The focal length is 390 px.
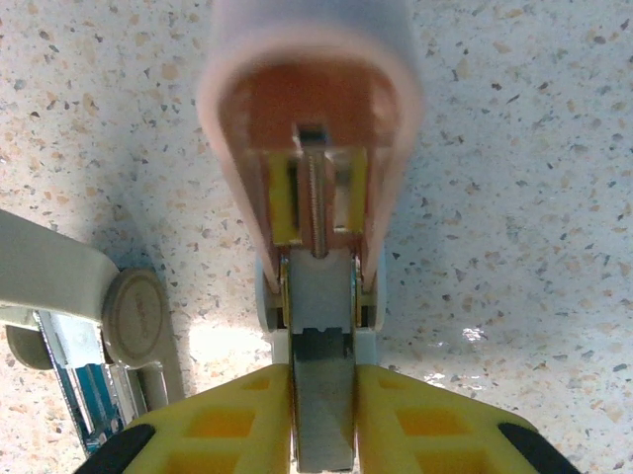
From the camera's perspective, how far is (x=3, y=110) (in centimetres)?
10.5

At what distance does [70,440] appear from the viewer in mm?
127

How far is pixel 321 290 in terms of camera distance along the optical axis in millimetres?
89

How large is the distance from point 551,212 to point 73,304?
0.111m

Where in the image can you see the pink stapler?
(307,118)

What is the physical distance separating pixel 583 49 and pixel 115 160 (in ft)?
0.390

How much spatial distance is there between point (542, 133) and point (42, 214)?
0.136m

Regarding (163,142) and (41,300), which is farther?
(163,142)

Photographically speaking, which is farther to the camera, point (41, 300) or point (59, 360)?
point (59, 360)

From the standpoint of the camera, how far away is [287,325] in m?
0.090

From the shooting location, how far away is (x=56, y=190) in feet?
0.355

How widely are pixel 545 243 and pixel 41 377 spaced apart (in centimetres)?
15.5

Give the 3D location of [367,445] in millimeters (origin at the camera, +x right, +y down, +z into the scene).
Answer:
(9, 39, 73)

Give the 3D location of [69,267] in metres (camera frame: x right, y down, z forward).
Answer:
(-0.051, 0.005, 0.078)

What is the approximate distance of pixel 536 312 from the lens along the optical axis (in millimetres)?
102

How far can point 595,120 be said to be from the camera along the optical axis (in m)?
0.090

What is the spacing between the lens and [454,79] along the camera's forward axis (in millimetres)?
92

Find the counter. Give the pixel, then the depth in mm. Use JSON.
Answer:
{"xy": [514, 148], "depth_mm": 94}
